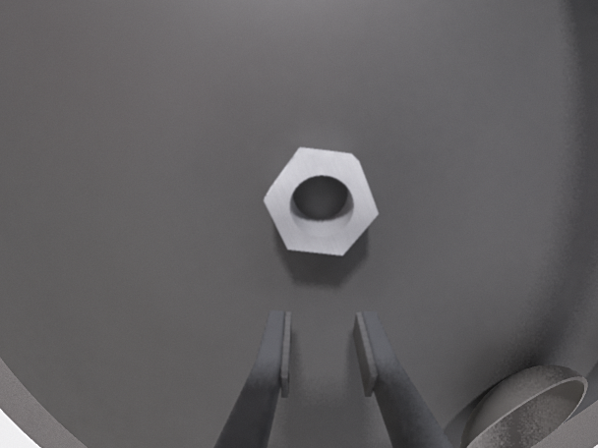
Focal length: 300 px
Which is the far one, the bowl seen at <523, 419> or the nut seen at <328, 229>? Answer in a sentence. In this photo, of the bowl seen at <523, 419> and the nut seen at <328, 229>, the more distant one is the bowl.
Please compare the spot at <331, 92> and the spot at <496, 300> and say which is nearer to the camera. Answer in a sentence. Between the spot at <331, 92> and the spot at <496, 300>, the one closer to the camera is the spot at <331, 92>.
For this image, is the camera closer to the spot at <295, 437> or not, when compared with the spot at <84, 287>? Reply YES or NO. NO
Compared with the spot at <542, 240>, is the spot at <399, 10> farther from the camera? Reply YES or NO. NO
